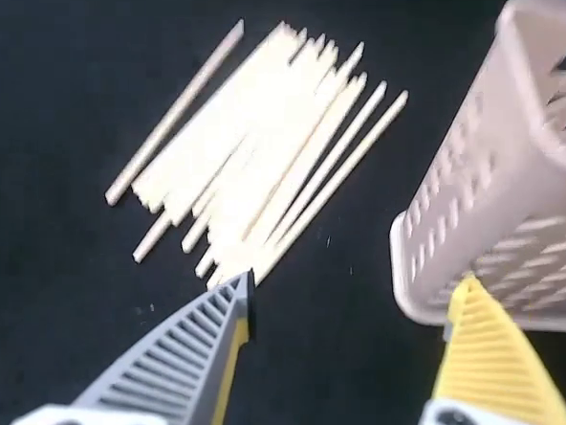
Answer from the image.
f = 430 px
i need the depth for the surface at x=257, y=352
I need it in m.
Approximately 0.249 m
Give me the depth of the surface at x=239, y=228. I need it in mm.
Approximately 277 mm
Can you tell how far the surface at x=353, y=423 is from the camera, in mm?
Approximately 235 mm
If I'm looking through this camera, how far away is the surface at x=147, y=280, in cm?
Approximately 26.5 cm
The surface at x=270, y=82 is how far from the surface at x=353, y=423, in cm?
Approximately 23.9 cm
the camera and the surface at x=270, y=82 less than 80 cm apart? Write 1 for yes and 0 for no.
1
